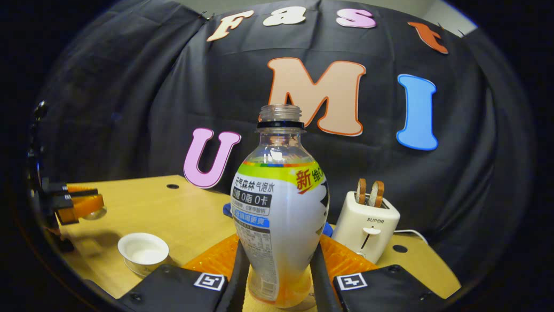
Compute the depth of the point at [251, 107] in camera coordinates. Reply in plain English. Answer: Depth: 670 mm.
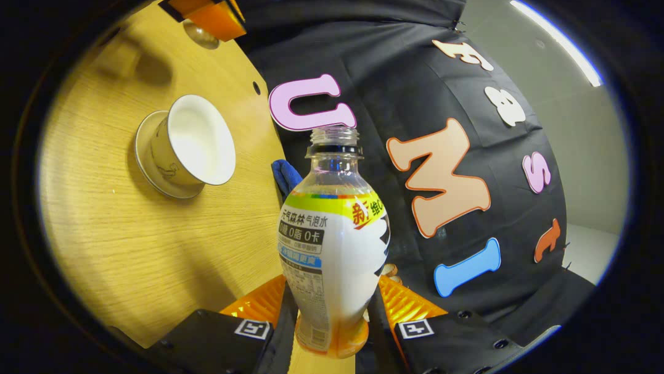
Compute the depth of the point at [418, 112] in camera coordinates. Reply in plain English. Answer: Depth: 641 mm.
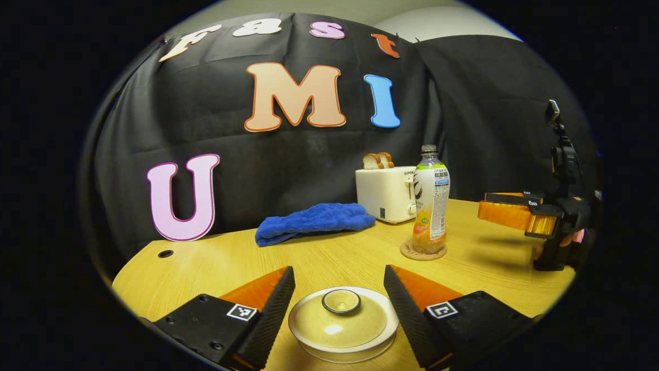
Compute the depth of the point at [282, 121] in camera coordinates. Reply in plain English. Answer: Depth: 568 mm.
